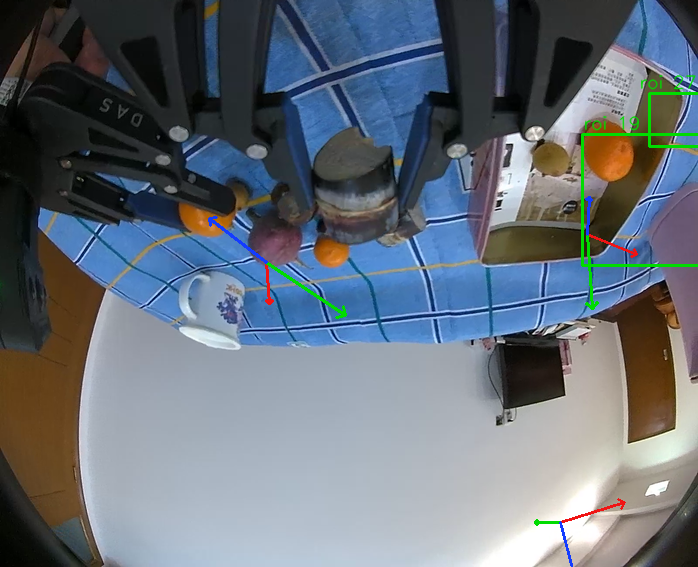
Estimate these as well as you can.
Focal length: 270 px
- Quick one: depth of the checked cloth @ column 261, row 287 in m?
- roughly 0.393 metres
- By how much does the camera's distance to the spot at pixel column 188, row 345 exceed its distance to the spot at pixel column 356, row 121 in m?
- roughly 0.911 metres
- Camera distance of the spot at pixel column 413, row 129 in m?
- roughly 0.082 metres
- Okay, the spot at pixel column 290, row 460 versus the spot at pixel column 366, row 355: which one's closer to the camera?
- the spot at pixel column 290, row 460
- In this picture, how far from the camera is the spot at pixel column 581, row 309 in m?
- roughly 0.281 metres
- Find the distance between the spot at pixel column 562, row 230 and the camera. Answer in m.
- roughly 0.215 metres
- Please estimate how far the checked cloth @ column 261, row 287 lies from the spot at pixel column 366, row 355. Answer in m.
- roughly 1.067 metres
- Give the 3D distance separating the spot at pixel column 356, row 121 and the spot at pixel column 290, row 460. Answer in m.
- roughly 1.323 metres
